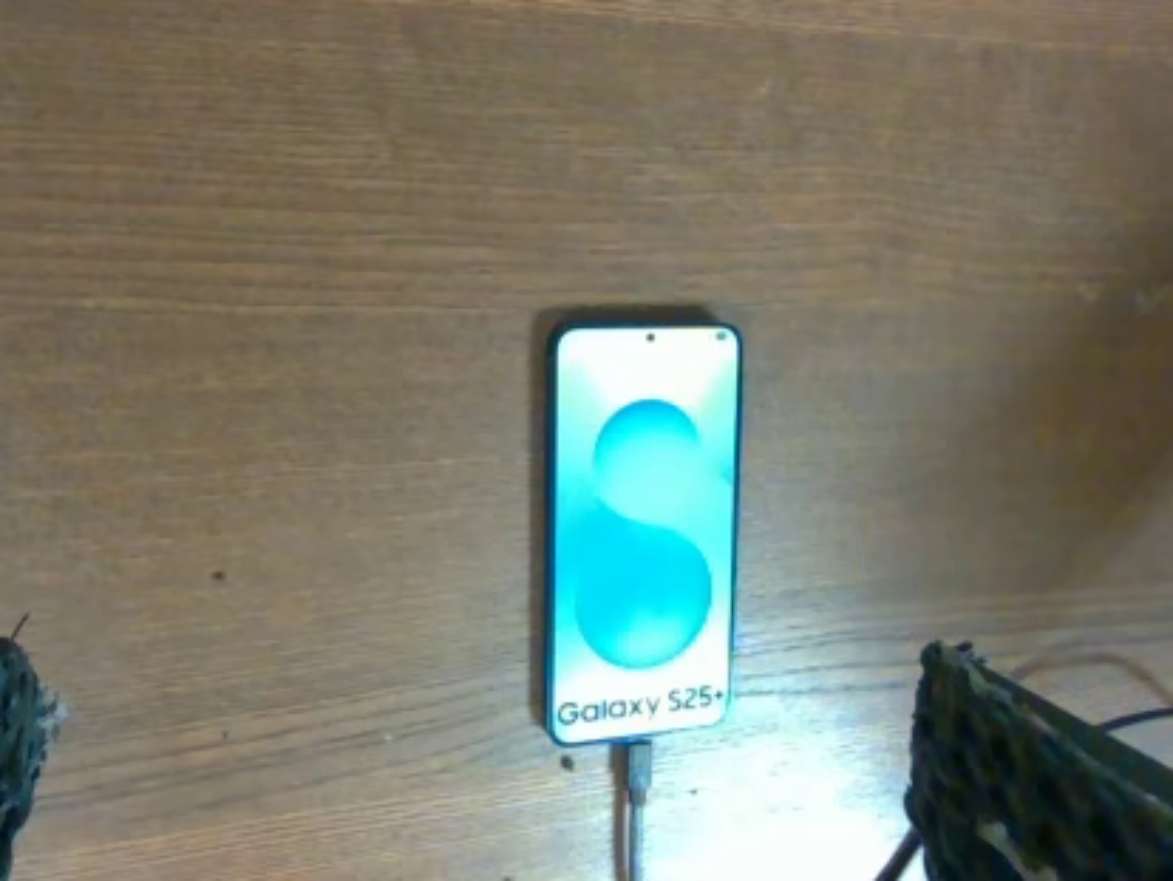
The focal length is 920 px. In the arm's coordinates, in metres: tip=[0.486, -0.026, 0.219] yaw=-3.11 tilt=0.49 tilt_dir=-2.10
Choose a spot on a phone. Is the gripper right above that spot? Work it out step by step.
Phone: pixel (647, 381)
Where the gripper would land: (309, 437)
Offset right in the picture ≈ 0.121 m
Offset up in the picture ≈ 0.019 m
Picture right, in the arm's axes = (cos(yaw), sin(yaw)) = (cos(-3.11), sin(-3.11)) = (-1.000, -0.032)
Picture up, in the arm's axes = (-sin(yaw), cos(yaw)) = (0.032, -1.000)
Move = offset right × picture right + offset up × picture up = 0.121 × (-1.000, -0.032) + 0.019 × (0.032, -1.000) = (-0.120, -0.023) m
Target = tip + move = (0.486, -0.026) + (-0.120, -0.023) = (0.366, -0.049) m
Distance to move = √((-0.120)² + (-0.023)²) = 0.122 m
Lined up (within 0.02 m)? 0.122 ≥ 0.02, so no
